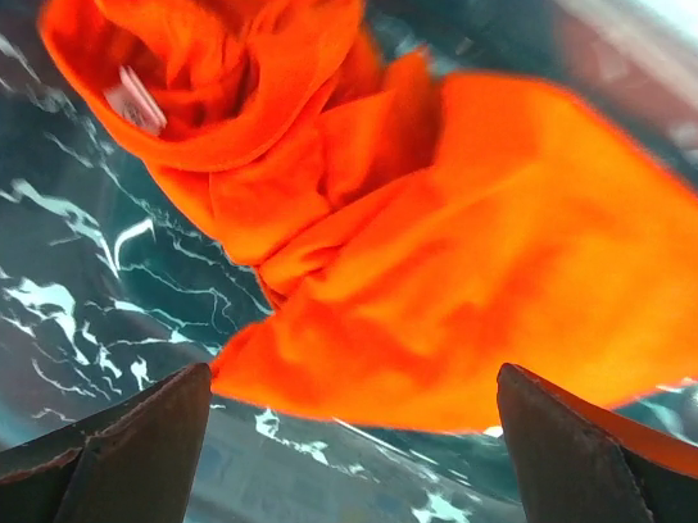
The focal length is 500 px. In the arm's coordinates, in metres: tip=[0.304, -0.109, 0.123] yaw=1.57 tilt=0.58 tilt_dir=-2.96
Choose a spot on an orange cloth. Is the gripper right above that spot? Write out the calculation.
Orange cloth: pixel (436, 230)
Going straight down, the gripper lands at: (368, 324)
Gap right in the picture ≈ 0.025 m
Gap up in the picture ≈ 0.036 m
Picture right, in the arm's axes = (cos(yaw), sin(yaw)) = (cos(1.57), sin(1.57)) = (0.001, 1.000)
Picture up, in the arm's axes = (-sin(yaw), cos(yaw)) = (-1.000, 0.001)
Move = gap right × picture right + gap up × picture up = 0.025 × (0.001, 1.000) + 0.036 × (-1.000, 0.001) = (-0.036, 0.025) m
Goal = tip + move = (0.304, -0.109) + (-0.036, 0.025) = (0.268, -0.084) m
Distance to move = √((-0.036)² + 0.025²) = 0.044 m
Lined up (within 0.02 m)? 0.044 ≥ 0.02, so no
